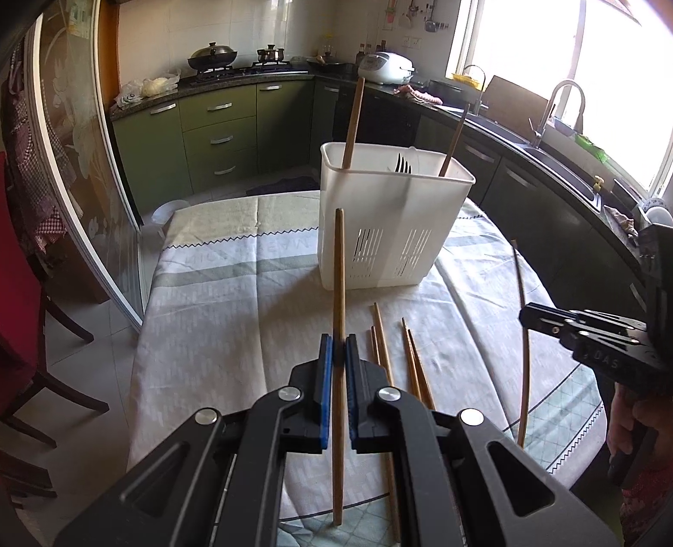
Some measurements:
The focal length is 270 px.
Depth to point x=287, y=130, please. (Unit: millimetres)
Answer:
Roughly 1578 mm.
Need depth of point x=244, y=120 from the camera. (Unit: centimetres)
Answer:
Roughly 135.6 cm.
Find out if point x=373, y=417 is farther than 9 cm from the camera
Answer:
No.
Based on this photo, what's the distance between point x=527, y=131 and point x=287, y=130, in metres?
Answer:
Roughly 1.452 m.
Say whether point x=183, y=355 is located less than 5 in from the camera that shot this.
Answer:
No.
